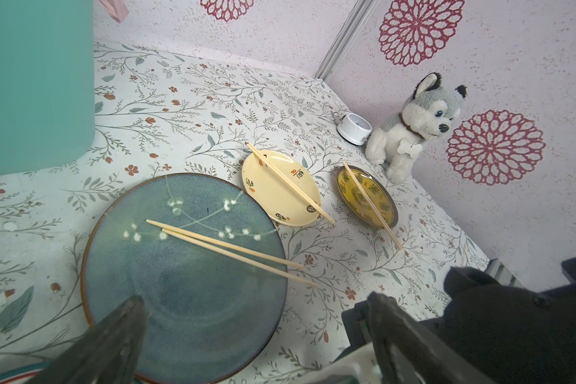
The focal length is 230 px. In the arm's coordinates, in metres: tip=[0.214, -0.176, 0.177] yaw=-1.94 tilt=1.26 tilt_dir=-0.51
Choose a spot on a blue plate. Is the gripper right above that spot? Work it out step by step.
Blue plate: at (163, 311)
Spot straight below the gripper: (193, 360)
Gap right in the picture ≈ -0.033 m
Gap up in the picture ≈ 0.035 m
Picture right, in the arm's axes = (cos(yaw), sin(yaw)) = (cos(-1.94), sin(-1.94)) = (-0.361, -0.933)
Picture up, in the arm's axes = (-sin(yaw), cos(yaw)) = (0.933, -0.361)
Move = gap right × picture right + gap up × picture up = -0.033 × (-0.361, -0.933) + 0.035 × (0.933, -0.361) = (0.045, 0.018) m
Goal = tip + move = (0.214, -0.176) + (0.045, 0.018) = (0.259, -0.158) m
Length of the move = √(0.045² + 0.018²) = 0.048 m
Lined up (within 0.02 m)? 0.048 ≥ 0.02, so no
